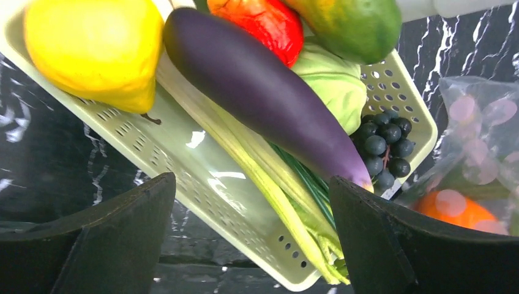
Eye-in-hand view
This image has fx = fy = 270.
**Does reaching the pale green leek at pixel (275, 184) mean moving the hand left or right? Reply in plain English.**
In this image, the pale green leek at pixel (275, 184) sits on the gripper's right.

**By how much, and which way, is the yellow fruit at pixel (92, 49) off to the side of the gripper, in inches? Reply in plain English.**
Measured sideways from the fingers, the position of the yellow fruit at pixel (92, 49) is 3.1 in left.

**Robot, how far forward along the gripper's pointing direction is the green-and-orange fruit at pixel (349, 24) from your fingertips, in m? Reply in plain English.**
In the pointing direction, the distance still to close between the jaws and the green-and-orange fruit at pixel (349, 24) is 0.083 m.

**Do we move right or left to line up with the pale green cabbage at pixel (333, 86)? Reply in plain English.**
Relative to the gripper, the pale green cabbage at pixel (333, 86) is on the right.

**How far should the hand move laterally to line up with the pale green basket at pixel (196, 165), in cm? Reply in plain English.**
The side-to-side move that centers the gripper on the pale green basket at pixel (196, 165) is 5.6 cm left.

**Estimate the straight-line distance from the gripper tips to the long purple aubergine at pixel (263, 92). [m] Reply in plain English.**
From the fingertips, the distance to the long purple aubergine at pixel (263, 92) comes to 0.051 m.

